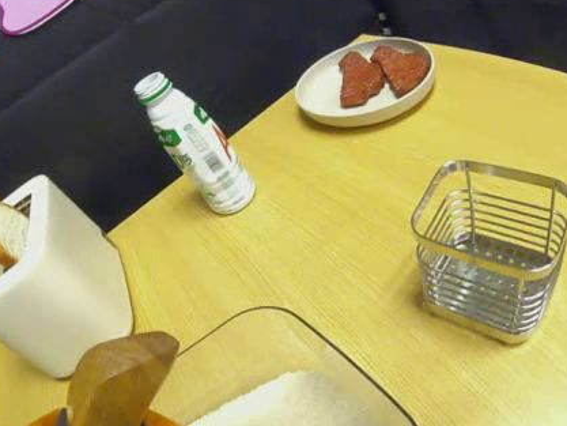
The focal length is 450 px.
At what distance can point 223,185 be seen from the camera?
49.9cm

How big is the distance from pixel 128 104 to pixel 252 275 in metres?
0.401

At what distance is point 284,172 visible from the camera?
562 mm

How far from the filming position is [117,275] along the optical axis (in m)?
0.477

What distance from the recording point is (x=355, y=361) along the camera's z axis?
0.326 meters

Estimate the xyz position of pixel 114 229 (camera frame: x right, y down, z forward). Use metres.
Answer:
(-0.260, 0.029, 0.636)

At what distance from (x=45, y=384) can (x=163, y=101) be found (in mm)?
391

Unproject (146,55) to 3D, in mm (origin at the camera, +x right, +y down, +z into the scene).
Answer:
(-204, -294, 642)

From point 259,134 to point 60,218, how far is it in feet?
1.131

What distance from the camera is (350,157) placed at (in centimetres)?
52.3

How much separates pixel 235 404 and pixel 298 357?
0.075 meters

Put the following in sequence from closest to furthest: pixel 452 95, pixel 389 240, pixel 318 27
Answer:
pixel 389 240, pixel 452 95, pixel 318 27

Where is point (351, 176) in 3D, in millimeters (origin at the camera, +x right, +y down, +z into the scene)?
(81, -46, 498)

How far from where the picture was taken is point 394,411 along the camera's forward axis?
0.272m

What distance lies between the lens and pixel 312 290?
1.315 ft

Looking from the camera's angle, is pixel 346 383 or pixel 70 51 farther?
pixel 70 51

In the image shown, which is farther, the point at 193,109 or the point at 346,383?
the point at 193,109

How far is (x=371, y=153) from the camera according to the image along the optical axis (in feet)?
1.673

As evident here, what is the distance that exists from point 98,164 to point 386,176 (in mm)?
452

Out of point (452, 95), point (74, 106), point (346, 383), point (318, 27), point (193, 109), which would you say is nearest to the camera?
point (346, 383)

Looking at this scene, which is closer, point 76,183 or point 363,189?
point 363,189

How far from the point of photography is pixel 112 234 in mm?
630

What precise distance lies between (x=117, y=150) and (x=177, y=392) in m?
0.468
